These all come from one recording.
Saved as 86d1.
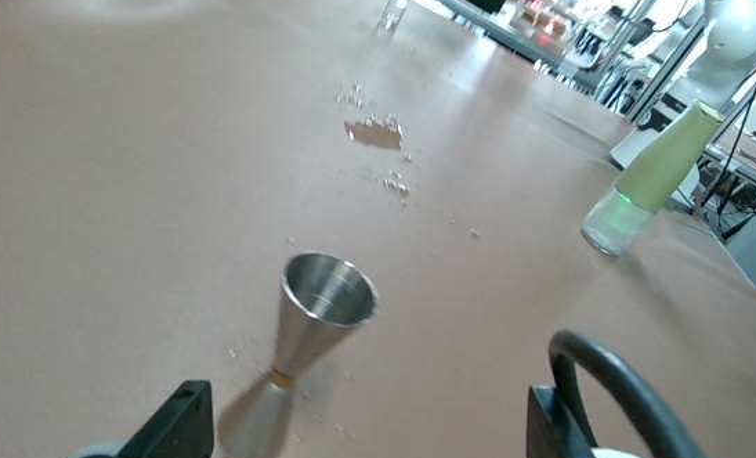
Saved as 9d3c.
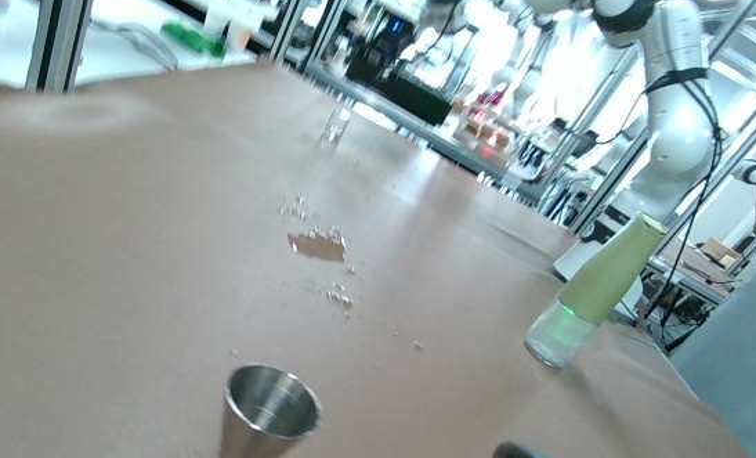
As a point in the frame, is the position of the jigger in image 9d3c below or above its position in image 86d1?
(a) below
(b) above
(a) below
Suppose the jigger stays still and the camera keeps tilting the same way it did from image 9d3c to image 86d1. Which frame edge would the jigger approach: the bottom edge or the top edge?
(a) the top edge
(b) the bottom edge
(a) the top edge
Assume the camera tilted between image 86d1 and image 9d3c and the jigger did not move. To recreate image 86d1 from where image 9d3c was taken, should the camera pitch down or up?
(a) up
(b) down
(b) down
